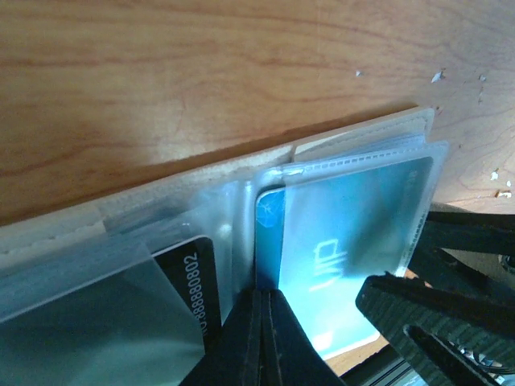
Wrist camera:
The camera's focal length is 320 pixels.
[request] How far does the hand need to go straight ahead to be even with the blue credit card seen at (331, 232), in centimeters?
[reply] approx. 0.7 centimeters
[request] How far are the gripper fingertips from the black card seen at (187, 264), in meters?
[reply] approx. 0.043 meters
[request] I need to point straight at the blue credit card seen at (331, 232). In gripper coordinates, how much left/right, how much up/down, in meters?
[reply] right 0.021 meters and up 0.023 meters
